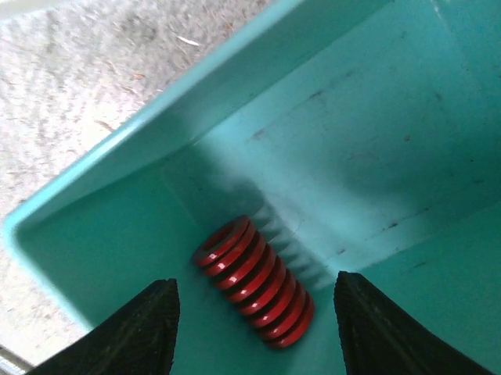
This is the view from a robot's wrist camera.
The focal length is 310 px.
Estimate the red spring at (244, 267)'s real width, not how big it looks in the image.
2.6 centimeters
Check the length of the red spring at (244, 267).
5.5 centimeters
